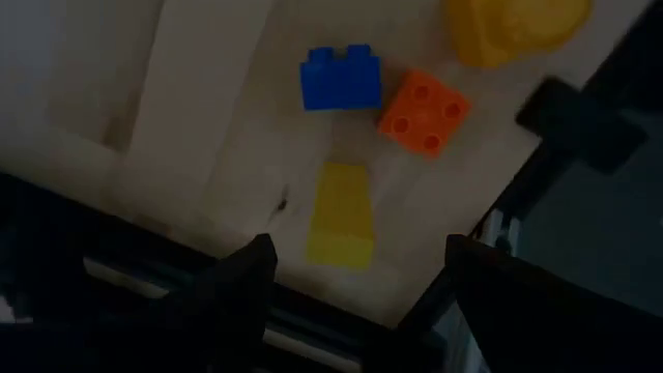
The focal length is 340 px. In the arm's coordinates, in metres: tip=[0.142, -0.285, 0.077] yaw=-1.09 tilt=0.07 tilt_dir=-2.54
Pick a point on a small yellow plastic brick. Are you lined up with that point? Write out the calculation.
Small yellow plastic brick: at (342, 214)
Where the gripper would land: (360, 219)
Error right in the image ≈ -0.006 m
Error up in the image ≈ -0.001 m
Image right, in the arm's axes = (cos(yaw), sin(yaw)) = (cos(-1.09), sin(-1.09)) = (0.462, -0.887)
Image up, in the arm's axes = (-sin(yaw), cos(yaw)) = (0.887, 0.462)
Move = error right · image right + error up · image up = -0.006 · (0.462, -0.887) + (-0.001) · (0.887, 0.462) = (-0.004, 0.005) m
Target = tip + move = (0.142, -0.285) + (-0.004, 0.005) = (0.138, -0.280) m
Distance to move = √((-0.004)² + 0.005²) = 0.006 m
Lined up (within 0.02 m)? 0.006 < 0.02, so yes
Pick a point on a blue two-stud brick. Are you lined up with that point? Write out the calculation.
Blue two-stud brick: at (340, 78)
Where the gripper would land: (360, 219)
Error right in the image ≈ -0.007 m
Error up in the image ≈ 0.049 m
Image right, in the arm's axes = (cos(yaw), sin(yaw)) = (cos(-1.09), sin(-1.09)) = (0.462, -0.887)
Image up, in the arm's axes = (-sin(yaw), cos(yaw)) = (0.887, 0.462)
Move = error right · image right + error up · image up = -0.007 · (0.462, -0.887) + 0.049 · (0.887, 0.462) = (0.040, 0.029) m
Target = tip + move = (0.142, -0.285) + (0.040, 0.029) = (0.182, -0.256) m
Distance to move = √(0.040² + 0.029²) = 0.049 m
Lined up (within 0.02 m)? 0.049 ≥ 0.02, so no
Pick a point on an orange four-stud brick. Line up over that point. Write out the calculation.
Orange four-stud brick: at (423, 111)
Where the gripper would land: (360, 219)
Error right in the image ≈ 0.029 m
Error up in the image ≈ 0.034 m
Image right, in the arm's axes = (cos(yaw), sin(yaw)) = (cos(-1.09), sin(-1.09)) = (0.462, -0.887)
Image up, in the arm's axes = (-sin(yaw), cos(yaw)) = (0.887, 0.462)
Move = error right · image right + error up · image up = 0.029 · (0.462, -0.887) + 0.034 · (0.887, 0.462) = (0.044, -0.010) m
Target = tip + move = (0.142, -0.285) + (0.044, -0.010) = (0.186, -0.295) m
Distance to move = √(0.044² + (-0.010)²) = 0.045 m
Already lined up (within 0.02 m)? 0.045 ≥ 0.02, so no
